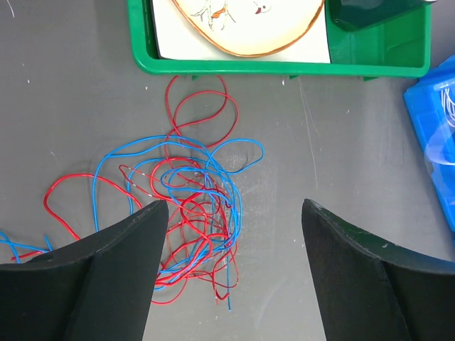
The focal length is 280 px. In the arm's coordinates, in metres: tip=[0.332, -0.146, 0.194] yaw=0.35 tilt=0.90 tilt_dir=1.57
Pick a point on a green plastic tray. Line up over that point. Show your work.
Green plastic tray: at (392, 49)
Going straight down, the gripper lands at: (182, 186)
Gap right in the image ≈ 0.308 m
Gap up in the image ≈ 0.180 m
Image right, in the arm's axes = (cos(yaw), sin(yaw)) = (cos(0.35), sin(0.35)) = (0.939, 0.343)
Image up, in the arm's axes = (-sin(yaw), cos(yaw)) = (-0.343, 0.939)
Move = gap right * image right + gap up * image up = 0.308 * (0.939, 0.343) + 0.180 * (-0.343, 0.939) = (0.227, 0.275) m
New position = tip + move = (0.332, -0.146) + (0.227, 0.275) = (0.559, 0.129) m
Distance to move = sqrt(0.227^2 + 0.275^2) = 0.357 m
Already lined up (within 0.02 m)? 0.357 >= 0.02, so no
